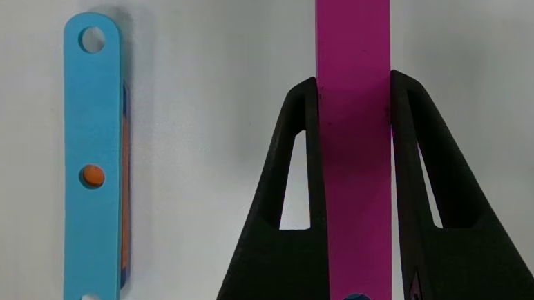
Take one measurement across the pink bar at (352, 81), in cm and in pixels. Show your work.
Physical size ≈ 2.0 cm
Edges: (317, 82), (389, 81)
Size in pixels = √((389 − 317)² + (82 − 81)²) = 72 px
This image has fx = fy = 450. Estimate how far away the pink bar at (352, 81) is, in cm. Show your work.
Depth = focal length × physical size ÷ size in pixels = 450 × 2.0 ÷ 72 = 12.5 cm
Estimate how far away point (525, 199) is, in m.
0.181
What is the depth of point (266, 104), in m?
0.175
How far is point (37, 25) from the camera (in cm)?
17.1
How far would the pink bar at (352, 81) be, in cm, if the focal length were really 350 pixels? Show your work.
Depth = focal length × physical size ÷ size in pixels = 350 × 2.0 ÷ 72 = 9.7 cm
